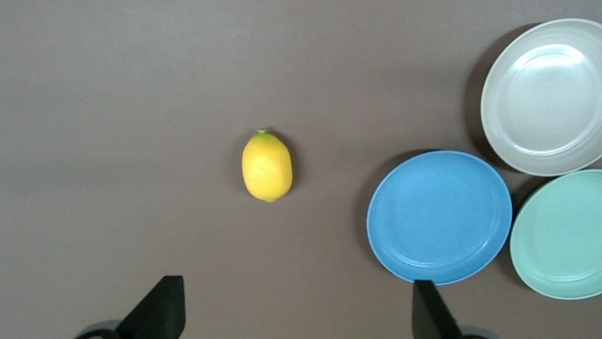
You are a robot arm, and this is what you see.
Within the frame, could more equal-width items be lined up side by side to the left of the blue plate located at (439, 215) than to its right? yes
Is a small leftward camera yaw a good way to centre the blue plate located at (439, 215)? no
